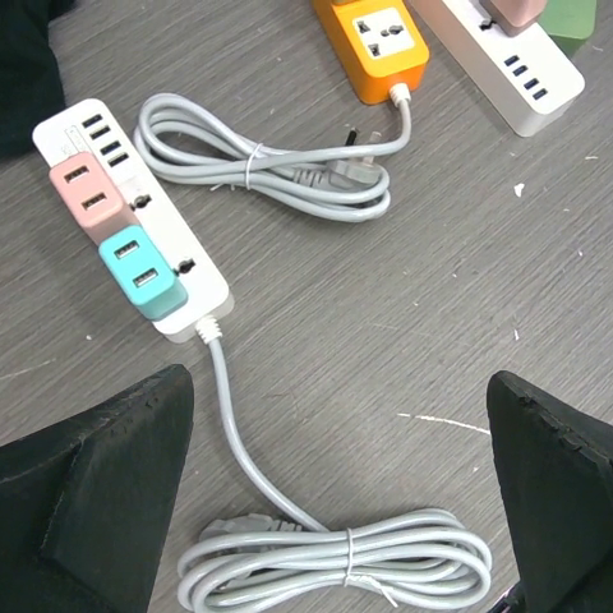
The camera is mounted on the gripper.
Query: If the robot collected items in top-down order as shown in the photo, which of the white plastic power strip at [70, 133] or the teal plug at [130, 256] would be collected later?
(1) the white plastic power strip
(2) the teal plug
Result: 2
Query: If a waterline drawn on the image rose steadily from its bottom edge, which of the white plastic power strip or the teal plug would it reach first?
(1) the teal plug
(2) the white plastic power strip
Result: 1
